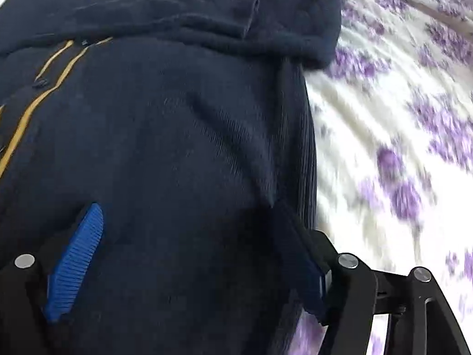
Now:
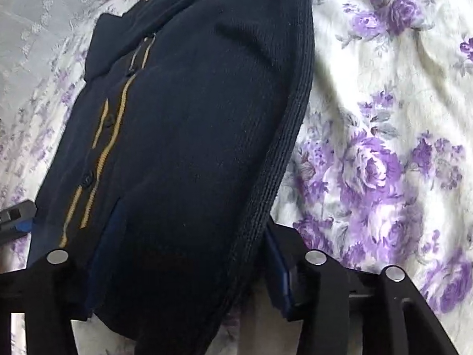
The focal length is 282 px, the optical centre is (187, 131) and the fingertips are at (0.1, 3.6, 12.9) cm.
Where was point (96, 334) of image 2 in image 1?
out of view
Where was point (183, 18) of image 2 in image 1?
[134, 47]
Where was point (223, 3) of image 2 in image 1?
[196, 60]
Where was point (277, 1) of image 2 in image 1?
[275, 104]
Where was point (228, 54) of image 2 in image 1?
[195, 137]
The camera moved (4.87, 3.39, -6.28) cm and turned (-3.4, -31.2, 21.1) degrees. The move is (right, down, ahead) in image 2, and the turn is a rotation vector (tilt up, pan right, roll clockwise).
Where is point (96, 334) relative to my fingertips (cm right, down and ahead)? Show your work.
Same point in image 1: out of view, so can't triangulate
Depth: about 12.9 cm
Right of the camera: about -5.4 cm
Down from the camera: about 12.1 cm
Offset = (right, down, depth) - fingertips = (-5.4, 12.1, 12.9) - (0.1, 3.6, 12.9) = (-5.5, 8.5, 0.0) cm
Would closing now pinch that exact spot? no
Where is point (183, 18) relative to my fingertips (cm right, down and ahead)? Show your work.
Same point in image 1: (134, 47)
Lens distortion: small
With the camera's turn undone = (134, 47) rotated by (3.4, 31.2, -21.1) degrees = (257, 23)
Parallax in x = 257 - 183 = 74 px
Pixels from centre = 257 - 187 = 70 px
Depth = (focal length * move right - pixels from centre * move ahead) / parallax = (282 * 4.87 - 70 * (-6.28)) / 74 = (1373.34 - (-439.6)) / 74 = 1812.94 / 74 = 24.5 cm
Right of the camera: about -0.4 cm
Down from the camera: about -10.4 cm
Offset = (right, down, depth) - fingertips = (-0.4, -10.4, 24.5) - (0.1, 3.6, 12.9) = (-0.5, -14.0, 11.6) cm
Would closing now pinch that exact spot? no
